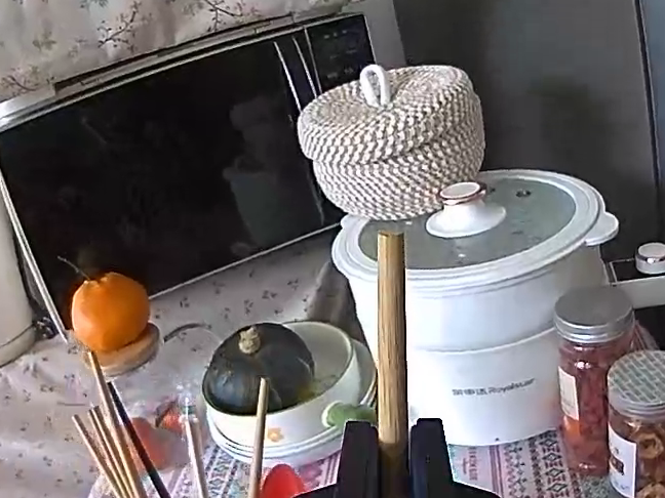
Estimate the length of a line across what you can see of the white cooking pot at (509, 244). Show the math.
True size: about 21.6 cm
Edge pixels: (456, 185), (537, 432)
Size in pixels = sqrt((537 - 456)^2 + (432 - 185)^2) = 260 px
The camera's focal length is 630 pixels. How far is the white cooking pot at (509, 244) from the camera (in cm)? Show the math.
Depth = focal length * true size / size in pixels = 630 * 21.6 / 260 = 52.3 cm
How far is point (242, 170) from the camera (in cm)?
68.7
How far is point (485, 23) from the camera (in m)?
0.77
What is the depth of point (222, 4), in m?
0.59
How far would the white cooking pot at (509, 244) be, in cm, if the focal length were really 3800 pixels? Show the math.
Depth = focal length * true size / size in pixels = 3800 * 21.6 / 260 = 315.7 cm
